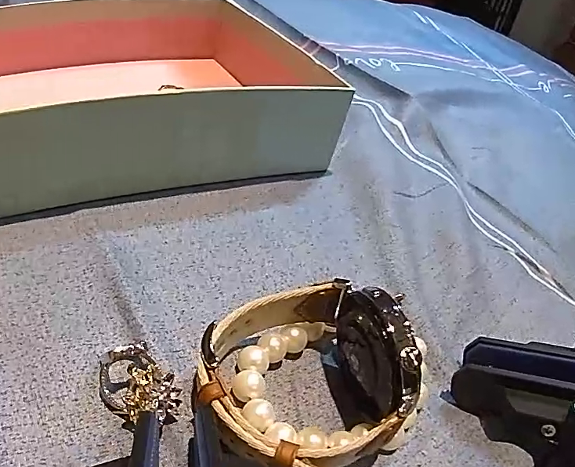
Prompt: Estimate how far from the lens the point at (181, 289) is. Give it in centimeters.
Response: Approximately 16.1 centimetres

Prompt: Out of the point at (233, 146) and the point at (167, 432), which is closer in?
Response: The point at (167, 432)

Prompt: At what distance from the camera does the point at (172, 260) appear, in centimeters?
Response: Approximately 17.1 centimetres

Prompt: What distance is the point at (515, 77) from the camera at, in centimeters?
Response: Approximately 54.8 centimetres

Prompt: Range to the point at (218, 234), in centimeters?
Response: Approximately 19.0 centimetres

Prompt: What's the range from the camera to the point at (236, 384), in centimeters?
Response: Approximately 12.2 centimetres

